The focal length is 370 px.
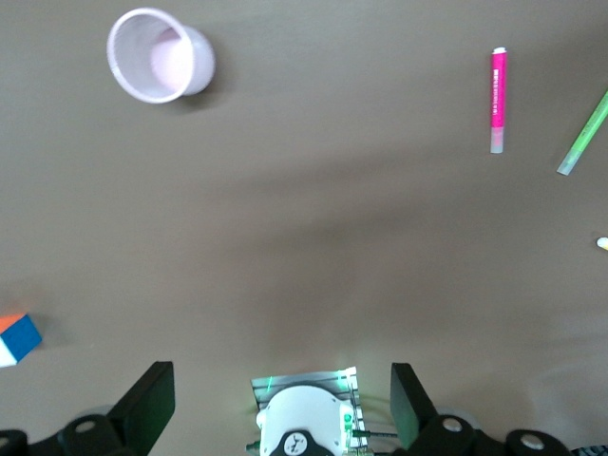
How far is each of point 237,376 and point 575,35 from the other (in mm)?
726

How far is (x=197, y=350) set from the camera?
2.165ft

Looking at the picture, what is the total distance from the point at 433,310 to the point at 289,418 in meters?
0.309

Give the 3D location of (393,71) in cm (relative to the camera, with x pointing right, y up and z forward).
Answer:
(11.2, 20.7, 47.2)

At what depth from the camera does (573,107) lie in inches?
19.11

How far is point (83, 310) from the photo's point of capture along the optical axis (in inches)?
24.81

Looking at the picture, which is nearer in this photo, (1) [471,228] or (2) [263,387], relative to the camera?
(1) [471,228]

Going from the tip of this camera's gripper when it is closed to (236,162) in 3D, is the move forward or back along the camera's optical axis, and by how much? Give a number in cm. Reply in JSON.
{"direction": "forward", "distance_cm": 35.9}

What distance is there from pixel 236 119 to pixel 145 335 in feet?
1.361

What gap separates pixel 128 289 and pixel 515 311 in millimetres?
649

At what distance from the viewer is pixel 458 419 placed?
0.346ft

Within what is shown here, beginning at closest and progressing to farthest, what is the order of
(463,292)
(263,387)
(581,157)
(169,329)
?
(581,157), (463,292), (169,329), (263,387)

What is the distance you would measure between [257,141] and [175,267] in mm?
247

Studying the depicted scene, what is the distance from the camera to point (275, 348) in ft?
2.148

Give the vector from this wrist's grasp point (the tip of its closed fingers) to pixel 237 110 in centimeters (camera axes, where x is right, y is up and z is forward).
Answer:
(-8.3, 22.6, 33.0)

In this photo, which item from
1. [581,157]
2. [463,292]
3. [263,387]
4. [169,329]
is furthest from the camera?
[263,387]

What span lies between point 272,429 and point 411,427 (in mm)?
597

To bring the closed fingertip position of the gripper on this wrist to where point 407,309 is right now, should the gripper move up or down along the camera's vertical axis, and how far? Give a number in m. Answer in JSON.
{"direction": "down", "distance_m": 0.067}

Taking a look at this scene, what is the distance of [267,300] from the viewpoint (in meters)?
0.615

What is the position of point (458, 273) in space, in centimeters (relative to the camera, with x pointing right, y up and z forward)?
(24.2, -6.6, 58.7)

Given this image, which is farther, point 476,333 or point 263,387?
point 263,387

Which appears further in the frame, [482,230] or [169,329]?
[169,329]

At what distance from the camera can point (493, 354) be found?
0.652 metres

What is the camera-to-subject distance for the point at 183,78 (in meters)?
0.476

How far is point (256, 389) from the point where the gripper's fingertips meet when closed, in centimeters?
58.9

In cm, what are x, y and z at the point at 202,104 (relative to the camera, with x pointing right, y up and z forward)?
(-14.0, 17.2, 49.2)

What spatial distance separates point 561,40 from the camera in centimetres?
45.4
